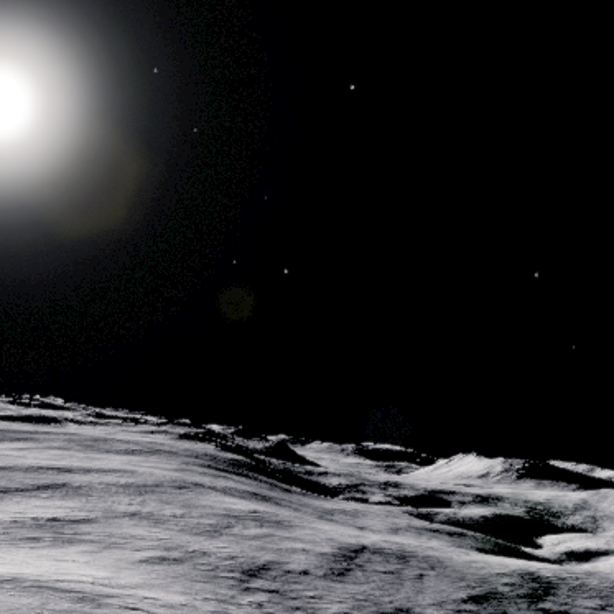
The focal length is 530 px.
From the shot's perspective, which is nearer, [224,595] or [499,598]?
[224,595]

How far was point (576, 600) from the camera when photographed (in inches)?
1872

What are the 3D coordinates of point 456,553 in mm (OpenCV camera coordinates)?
(18482, 30964, 62308)

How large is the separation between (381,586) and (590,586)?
26.3 meters

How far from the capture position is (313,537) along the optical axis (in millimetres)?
57290

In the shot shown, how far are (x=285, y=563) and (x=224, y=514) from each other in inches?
834

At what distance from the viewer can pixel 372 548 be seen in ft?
184

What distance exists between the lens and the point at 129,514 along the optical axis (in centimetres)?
5739

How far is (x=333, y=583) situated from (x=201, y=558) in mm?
11119

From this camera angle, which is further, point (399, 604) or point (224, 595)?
point (399, 604)

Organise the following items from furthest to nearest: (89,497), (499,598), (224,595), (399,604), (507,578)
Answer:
(89,497) > (507,578) > (499,598) > (399,604) > (224,595)

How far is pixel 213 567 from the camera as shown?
39.8 metres

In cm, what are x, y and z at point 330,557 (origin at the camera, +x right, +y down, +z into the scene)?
(226, 2498, 4946)

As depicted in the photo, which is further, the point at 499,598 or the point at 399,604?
the point at 499,598

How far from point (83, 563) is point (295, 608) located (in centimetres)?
1504

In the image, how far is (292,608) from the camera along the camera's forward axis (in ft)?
110

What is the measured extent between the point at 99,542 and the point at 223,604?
17.7 meters

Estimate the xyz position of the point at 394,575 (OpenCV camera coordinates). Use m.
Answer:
(8.10, 25.27, 46.61)

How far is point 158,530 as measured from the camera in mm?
50653

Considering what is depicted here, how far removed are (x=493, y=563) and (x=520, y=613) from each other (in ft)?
57.3

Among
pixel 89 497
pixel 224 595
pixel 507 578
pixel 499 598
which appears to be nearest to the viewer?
pixel 224 595

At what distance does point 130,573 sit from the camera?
33763 millimetres

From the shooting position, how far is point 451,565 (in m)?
53.8
